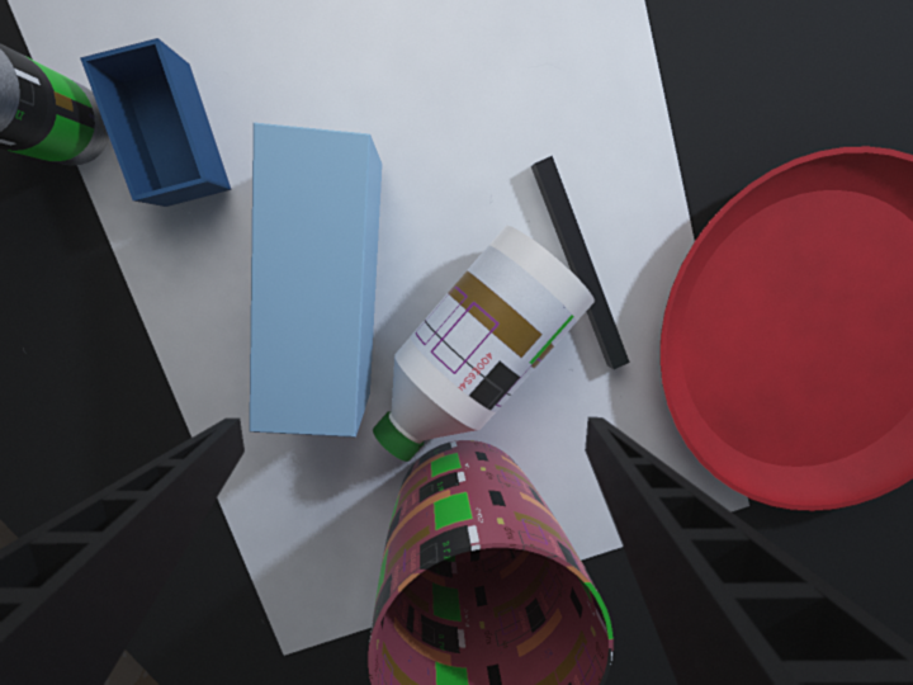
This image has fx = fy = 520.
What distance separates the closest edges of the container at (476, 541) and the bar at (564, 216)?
around 89 millimetres
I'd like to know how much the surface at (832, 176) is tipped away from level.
around 35°
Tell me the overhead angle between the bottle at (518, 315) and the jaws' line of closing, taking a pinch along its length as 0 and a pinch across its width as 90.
around 49°
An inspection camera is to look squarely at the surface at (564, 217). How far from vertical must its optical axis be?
around 1°
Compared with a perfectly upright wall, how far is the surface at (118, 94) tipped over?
around 0°
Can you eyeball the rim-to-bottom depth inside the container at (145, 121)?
around 35 millimetres
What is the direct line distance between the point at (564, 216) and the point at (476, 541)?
around 201 millimetres
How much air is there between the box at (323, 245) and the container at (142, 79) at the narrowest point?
around 37 millimetres
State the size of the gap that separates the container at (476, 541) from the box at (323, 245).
around 49 millimetres
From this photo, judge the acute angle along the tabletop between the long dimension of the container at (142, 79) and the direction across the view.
around 75°
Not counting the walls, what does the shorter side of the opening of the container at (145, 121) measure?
around 36 millimetres
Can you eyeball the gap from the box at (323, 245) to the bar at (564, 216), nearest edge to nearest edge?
around 92 millimetres
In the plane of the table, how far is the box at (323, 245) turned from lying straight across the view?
around 85°
